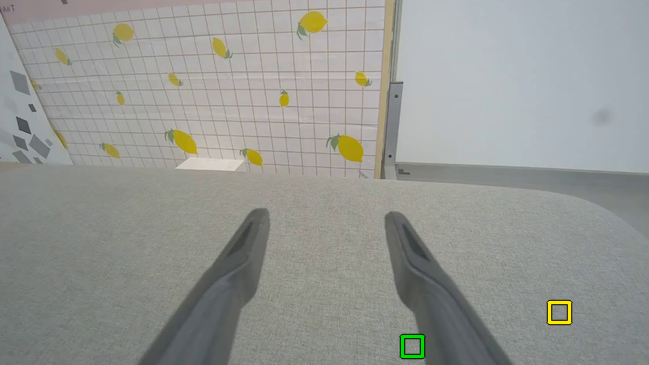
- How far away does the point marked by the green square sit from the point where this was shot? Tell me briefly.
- It's about 210 mm away.
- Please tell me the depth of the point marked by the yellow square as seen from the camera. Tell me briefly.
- 237 mm or so.
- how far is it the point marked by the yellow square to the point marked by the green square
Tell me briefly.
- Close to 133 mm.
